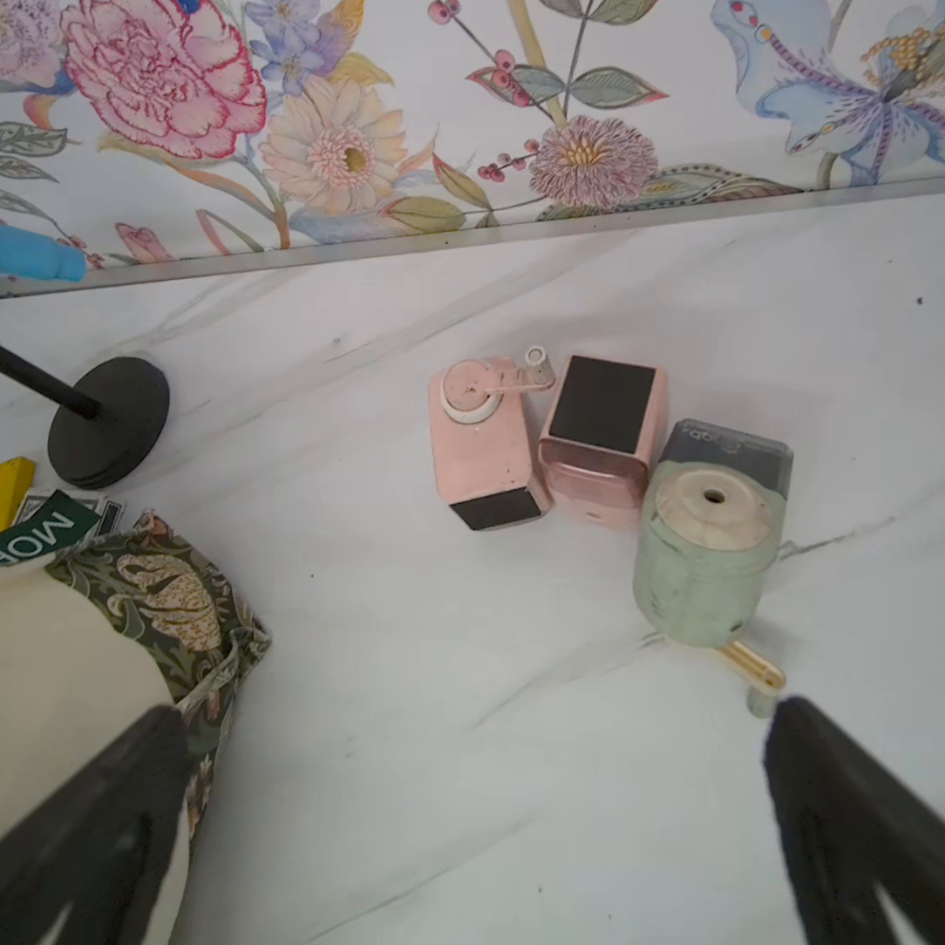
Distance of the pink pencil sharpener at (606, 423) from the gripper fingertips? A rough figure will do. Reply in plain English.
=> That's about 0.20 meters.
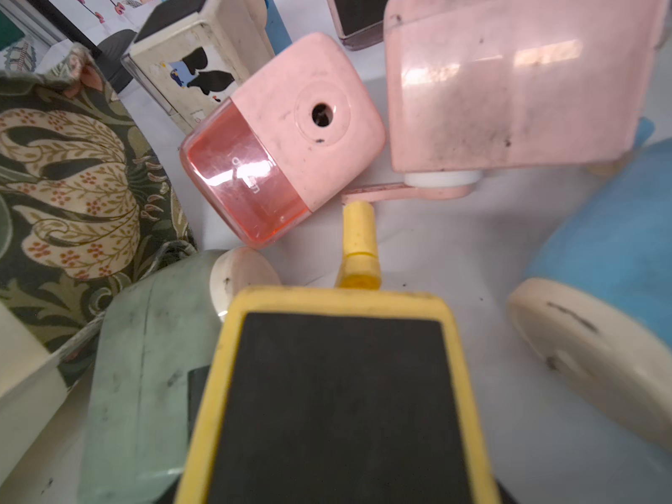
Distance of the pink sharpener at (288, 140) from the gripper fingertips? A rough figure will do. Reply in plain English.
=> That's about 0.09 meters.
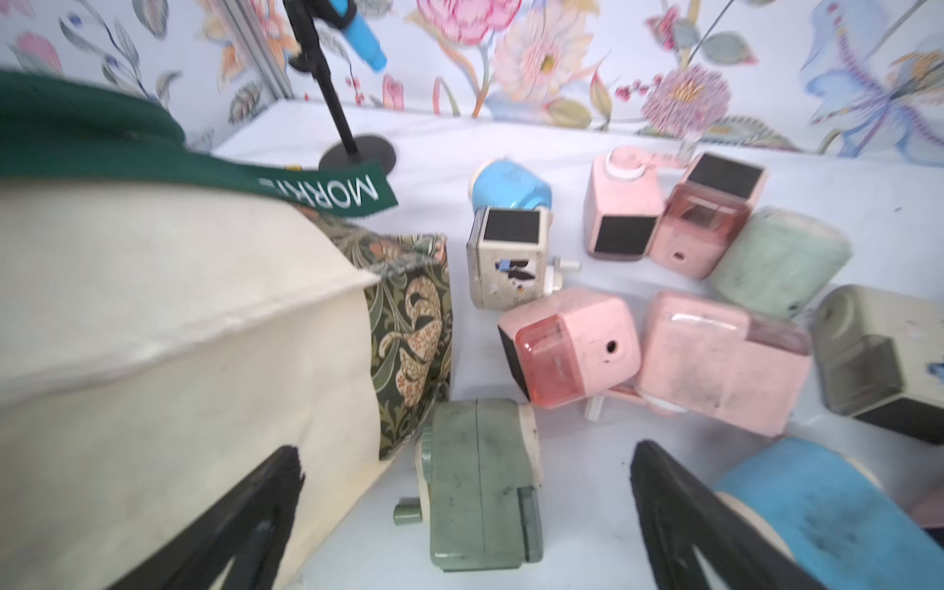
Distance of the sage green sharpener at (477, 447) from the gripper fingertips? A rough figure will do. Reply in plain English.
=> That's about 0.11 meters.
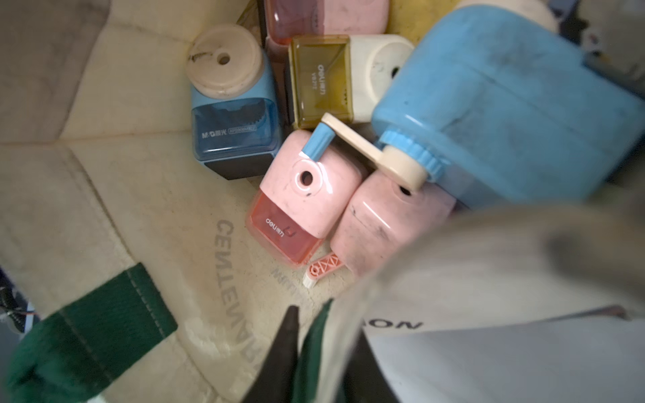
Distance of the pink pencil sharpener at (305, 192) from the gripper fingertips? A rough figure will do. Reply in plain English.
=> That's about 0.06 meters.
